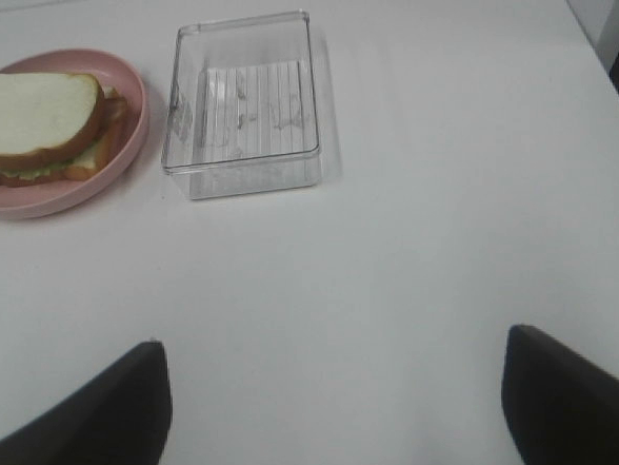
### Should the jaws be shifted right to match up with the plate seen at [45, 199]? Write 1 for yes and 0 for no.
0

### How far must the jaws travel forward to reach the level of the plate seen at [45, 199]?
It's 35.8cm.

